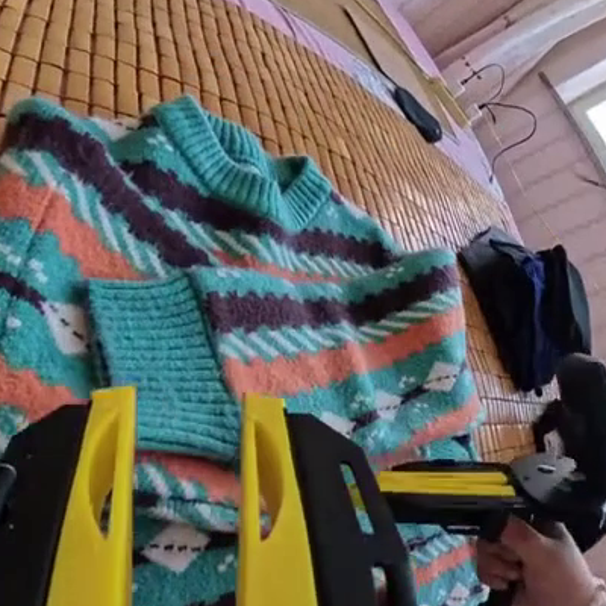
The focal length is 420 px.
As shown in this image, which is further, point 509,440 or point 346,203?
point 509,440

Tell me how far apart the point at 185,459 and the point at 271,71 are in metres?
0.54

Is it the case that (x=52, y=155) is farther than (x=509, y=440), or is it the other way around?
(x=509, y=440)

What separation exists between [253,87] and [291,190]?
0.585 ft

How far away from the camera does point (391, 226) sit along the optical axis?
61.3cm

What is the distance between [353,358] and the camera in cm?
34.8

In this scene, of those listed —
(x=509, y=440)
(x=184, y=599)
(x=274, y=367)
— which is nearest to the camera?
(x=184, y=599)

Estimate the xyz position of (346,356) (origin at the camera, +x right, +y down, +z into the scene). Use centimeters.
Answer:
(3.5, 4.2, 34.5)

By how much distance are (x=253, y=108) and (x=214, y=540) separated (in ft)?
1.49

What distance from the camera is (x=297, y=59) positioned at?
66.1 cm

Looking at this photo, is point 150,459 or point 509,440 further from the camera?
point 509,440

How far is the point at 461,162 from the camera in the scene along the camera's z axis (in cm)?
113.5

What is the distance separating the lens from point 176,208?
1.029 feet

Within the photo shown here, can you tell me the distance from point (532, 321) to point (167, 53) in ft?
2.30

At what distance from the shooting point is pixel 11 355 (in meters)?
0.17

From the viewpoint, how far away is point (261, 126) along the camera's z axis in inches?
18.81

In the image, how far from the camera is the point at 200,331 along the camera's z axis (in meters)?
0.25

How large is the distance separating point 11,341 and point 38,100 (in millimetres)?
161

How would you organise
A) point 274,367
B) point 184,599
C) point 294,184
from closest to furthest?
point 184,599, point 274,367, point 294,184

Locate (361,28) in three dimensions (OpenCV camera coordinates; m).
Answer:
(0.192, -0.742, 1.059)

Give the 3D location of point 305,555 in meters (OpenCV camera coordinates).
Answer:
(0.002, 0.046, 0.070)

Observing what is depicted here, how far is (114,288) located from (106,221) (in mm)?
48

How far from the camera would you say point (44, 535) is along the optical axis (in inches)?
2.34
